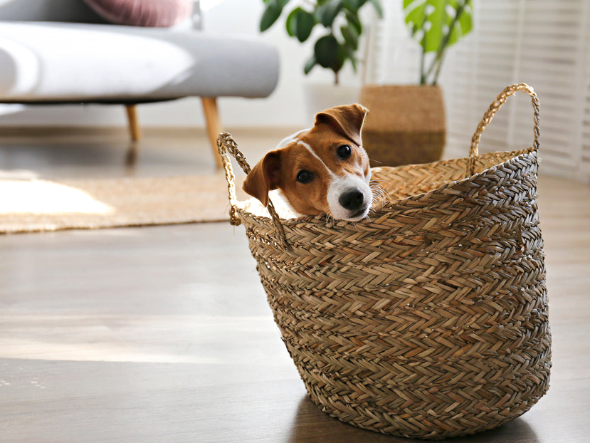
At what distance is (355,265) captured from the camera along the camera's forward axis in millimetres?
910

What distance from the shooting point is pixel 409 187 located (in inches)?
49.2

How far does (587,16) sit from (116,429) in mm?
2555

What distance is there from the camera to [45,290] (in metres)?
1.52

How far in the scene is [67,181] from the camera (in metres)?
2.54

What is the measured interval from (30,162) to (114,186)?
64cm

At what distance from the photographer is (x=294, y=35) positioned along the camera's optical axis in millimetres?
3410

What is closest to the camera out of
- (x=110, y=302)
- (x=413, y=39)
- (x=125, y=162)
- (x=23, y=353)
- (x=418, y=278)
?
(x=418, y=278)

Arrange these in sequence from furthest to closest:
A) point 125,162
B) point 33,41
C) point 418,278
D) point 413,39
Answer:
point 413,39, point 125,162, point 33,41, point 418,278

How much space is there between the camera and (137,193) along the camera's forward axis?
7.95 feet

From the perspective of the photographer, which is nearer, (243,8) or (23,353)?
(23,353)

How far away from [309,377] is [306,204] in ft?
0.78

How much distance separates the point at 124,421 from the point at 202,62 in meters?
1.95

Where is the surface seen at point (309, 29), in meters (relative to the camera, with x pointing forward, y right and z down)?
(3.29, 0.06, -0.84)

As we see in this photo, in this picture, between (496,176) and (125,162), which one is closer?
(496,176)

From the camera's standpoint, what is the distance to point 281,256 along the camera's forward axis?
3.21ft

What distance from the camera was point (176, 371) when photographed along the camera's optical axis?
1.17m

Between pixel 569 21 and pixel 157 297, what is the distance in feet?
7.26

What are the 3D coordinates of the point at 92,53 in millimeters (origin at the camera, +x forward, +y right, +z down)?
(2570, -699, -578)

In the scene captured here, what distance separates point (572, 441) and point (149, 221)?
1.39m

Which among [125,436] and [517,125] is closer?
[125,436]

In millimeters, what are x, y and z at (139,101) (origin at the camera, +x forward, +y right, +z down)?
(3060, -635, -491)

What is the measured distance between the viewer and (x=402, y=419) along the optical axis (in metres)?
0.96
